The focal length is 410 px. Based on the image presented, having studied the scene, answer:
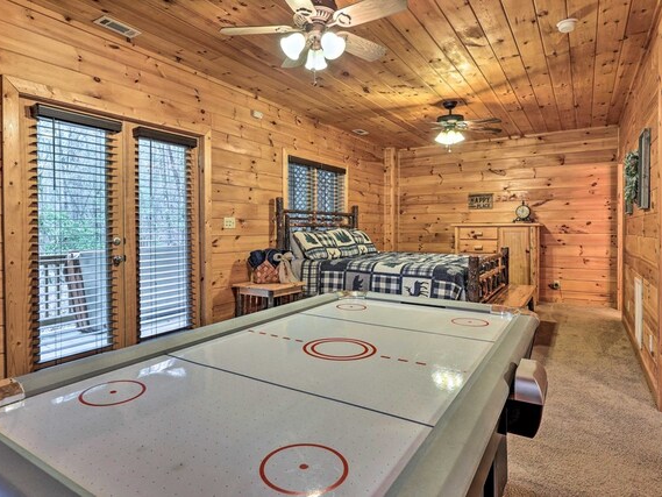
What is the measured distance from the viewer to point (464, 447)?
70 centimetres

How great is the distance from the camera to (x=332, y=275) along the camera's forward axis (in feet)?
12.8

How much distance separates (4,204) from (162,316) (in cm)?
131

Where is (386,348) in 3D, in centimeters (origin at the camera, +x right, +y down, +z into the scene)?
(18, 32, 132)

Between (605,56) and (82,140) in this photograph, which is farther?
(605,56)

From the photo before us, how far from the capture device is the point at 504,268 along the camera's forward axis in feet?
15.5

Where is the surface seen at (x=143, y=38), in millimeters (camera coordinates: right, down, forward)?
(-1315, -1469, 2868)

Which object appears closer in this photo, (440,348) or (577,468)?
(440,348)

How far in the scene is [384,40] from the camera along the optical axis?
292 centimetres

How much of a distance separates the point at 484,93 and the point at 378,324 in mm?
3336

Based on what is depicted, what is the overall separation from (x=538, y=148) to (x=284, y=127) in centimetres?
366

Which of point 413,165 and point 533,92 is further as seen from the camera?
point 413,165

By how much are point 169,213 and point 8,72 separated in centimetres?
130

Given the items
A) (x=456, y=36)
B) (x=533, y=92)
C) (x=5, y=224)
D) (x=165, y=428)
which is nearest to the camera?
(x=165, y=428)

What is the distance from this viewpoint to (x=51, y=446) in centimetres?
73

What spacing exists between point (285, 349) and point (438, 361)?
0.47 meters

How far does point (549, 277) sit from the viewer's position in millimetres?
5811

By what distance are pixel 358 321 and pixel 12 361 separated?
205 cm

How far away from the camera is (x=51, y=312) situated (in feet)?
8.20

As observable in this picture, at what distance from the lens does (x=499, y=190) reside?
239 inches

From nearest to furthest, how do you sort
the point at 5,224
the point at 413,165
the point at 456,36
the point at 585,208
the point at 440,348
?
the point at 440,348
the point at 5,224
the point at 456,36
the point at 585,208
the point at 413,165

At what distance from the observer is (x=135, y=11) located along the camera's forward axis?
2513 mm

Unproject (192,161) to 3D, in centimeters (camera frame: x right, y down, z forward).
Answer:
(-116, -73, 342)
